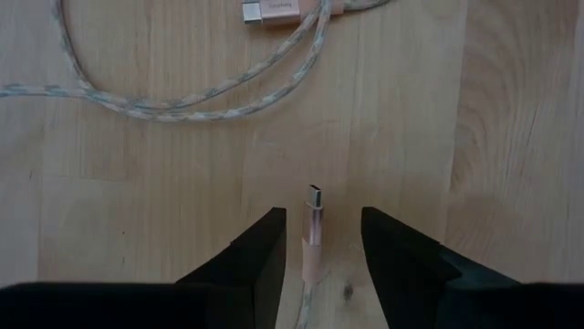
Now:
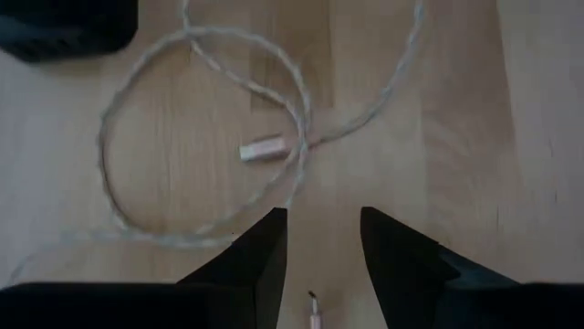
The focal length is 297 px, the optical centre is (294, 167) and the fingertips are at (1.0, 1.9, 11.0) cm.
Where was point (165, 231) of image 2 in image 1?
[144, 98]
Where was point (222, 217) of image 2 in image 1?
[215, 86]
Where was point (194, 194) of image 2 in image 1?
[181, 57]
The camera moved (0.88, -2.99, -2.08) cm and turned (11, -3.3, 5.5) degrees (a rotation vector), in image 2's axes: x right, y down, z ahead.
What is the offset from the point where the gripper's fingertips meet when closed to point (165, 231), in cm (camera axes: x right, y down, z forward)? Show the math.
Match in image 1: (144, 98)
Lens distortion: small
Without the rotation = (144, 98) rotated by (-11, 3.3, -5.5) degrees = (165, 170)
Shift in y = 170 - 231 = -61 px
Pixels from centre = 170 - 167 = 3 px
Depth = (focal length * move down - pixels from centre * move ahead) / shift = (297 * (-2.99) - 3 * (-2.08)) / (-61) = (-888.03 - (-6.24)) / (-61) = -881.79 / (-61) = 14.5 cm
Right of the camera = (x - centre x) * depth / focal length = (165 - 294) * 14.5 / 297 = -6.3 cm
Down from the camera = (y - centre y) * depth / focal length = (231 - 167) * 14.5 / 297 = 3.1 cm
Offset = (right, down, depth) - fingertips = (-6.3, 3.1, 14.5) - (1.0, 1.9, 11.0) = (-7.3, 1.2, 3.5) cm
Between the fingers? no
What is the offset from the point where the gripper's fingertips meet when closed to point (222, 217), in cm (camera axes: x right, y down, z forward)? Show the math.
Match in image 1: (215, 86)
Lens distortion: small
Without the rotation = (215, 86) rotated by (-11, 3.3, -5.5) degrees = (231, 152)
Shift in y = 152 - 217 = -65 px
Pixels from centre = 152 - 167 = -15 px
Depth = (focal length * move down - pixels from centre * move ahead) / shift = (297 * (-2.99) - (-15) * (-2.08)) / (-65) = (-888.03 - 31.2) / (-65) = -919.23 / (-65) = 14.1 cm
Right of the camera = (x - centre x) * depth / focal length = (222 - 294) * 14.1 / 297 = -3.4 cm
Down from the camera = (y - centre y) * depth / focal length = (217 - 167) * 14.1 / 297 = 2.4 cm
Offset = (right, down, depth) - fingertips = (-3.4, 2.4, 14.1) - (1.0, 1.9, 11.0) = (-4.4, 0.5, 3.1) cm
Between the fingers? no
